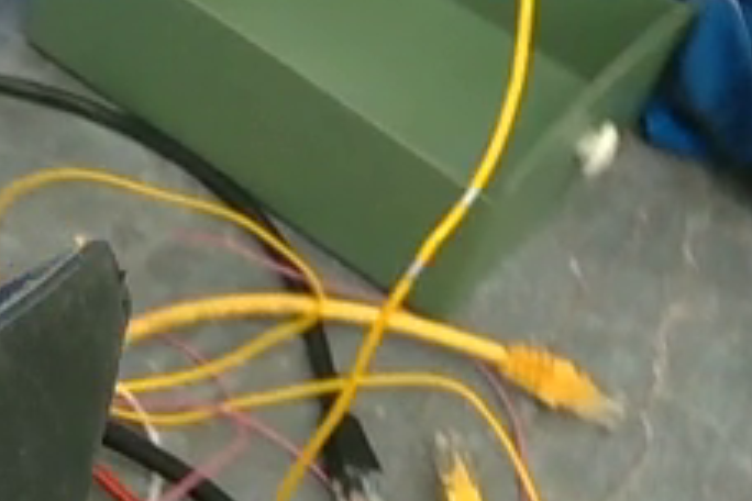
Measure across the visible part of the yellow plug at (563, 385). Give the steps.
Physical span ≈ 4.0 cm
Edge pixels: (510, 359), (620, 414)
Span in pixels = √((620 − 510)² + (414 − 359)²) = 123 px
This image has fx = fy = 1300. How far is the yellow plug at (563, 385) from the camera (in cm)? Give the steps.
Depth = focal length × physical span / span in pixels = 1300 × 4.0 / 123 = 42.3 cm
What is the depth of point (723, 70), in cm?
53.5
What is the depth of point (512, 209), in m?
0.422
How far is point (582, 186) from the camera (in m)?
0.524
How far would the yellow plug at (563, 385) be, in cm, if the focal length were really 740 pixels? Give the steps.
Depth = focal length × physical span / span in pixels = 740 × 4.0 / 123 = 24.1 cm
